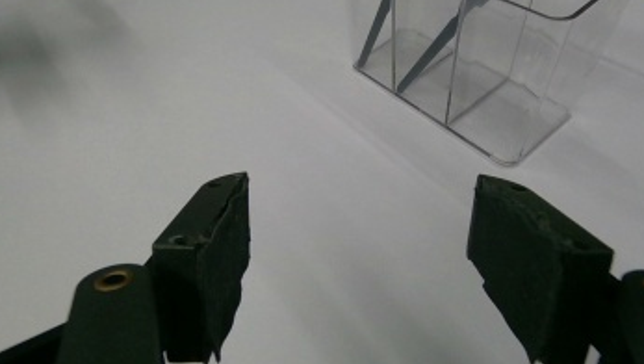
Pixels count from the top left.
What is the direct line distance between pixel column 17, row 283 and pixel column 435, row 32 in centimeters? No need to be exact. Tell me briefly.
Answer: roughly 25 cm
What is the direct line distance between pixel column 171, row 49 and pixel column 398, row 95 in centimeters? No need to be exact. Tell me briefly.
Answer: roughly 19 cm
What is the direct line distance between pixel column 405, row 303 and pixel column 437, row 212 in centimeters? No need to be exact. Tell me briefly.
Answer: roughly 5 cm
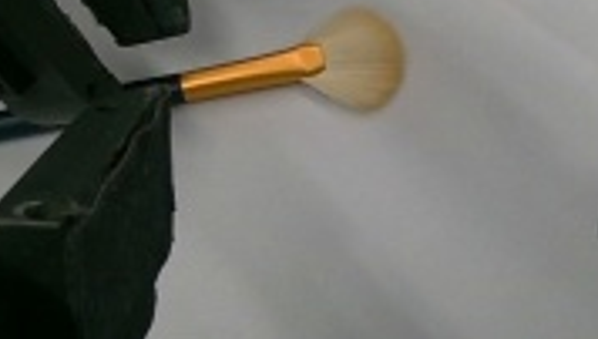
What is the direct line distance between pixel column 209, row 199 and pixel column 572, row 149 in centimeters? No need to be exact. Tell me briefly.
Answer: roughly 8 cm
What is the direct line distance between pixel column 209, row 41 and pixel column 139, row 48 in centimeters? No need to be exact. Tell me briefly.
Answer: roughly 2 cm
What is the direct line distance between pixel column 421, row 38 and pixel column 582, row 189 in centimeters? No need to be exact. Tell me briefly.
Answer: roughly 6 cm
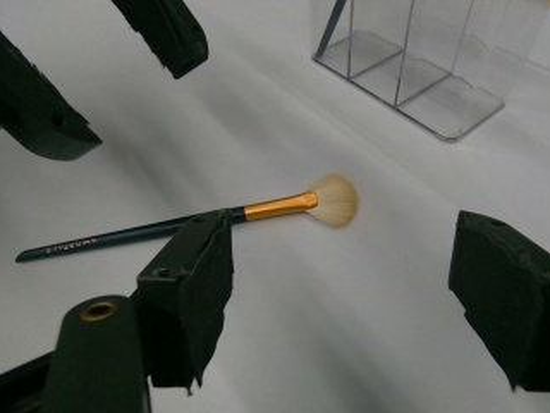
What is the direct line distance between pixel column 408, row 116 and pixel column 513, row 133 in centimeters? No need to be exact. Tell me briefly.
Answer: roughly 6 cm
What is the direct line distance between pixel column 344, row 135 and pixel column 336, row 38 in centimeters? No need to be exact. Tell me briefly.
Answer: roughly 7 cm
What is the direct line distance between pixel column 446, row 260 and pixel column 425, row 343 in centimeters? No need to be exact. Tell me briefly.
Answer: roughly 4 cm
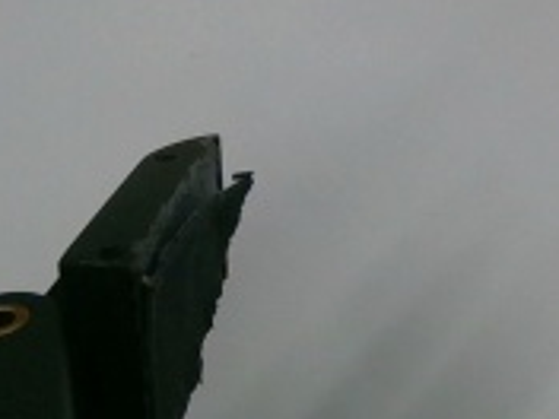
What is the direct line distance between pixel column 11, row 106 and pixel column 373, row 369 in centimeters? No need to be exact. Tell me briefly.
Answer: roughly 14 cm
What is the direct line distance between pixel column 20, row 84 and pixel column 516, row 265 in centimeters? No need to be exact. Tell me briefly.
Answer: roughly 16 cm
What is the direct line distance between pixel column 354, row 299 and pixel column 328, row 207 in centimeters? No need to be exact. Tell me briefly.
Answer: roughly 3 cm
